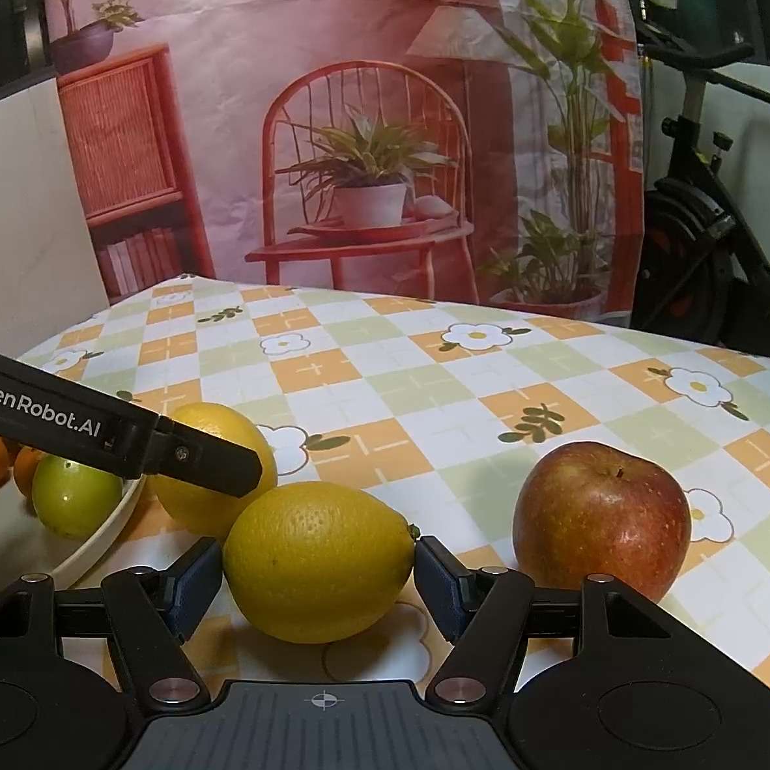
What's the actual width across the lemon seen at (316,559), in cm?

Approx. 4.9 centimetres.

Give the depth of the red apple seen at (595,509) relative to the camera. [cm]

Approx. 12.7 centimetres.

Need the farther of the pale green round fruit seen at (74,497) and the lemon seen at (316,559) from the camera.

The pale green round fruit.

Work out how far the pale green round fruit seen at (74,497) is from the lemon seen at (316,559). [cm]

Approx. 13.3 centimetres.

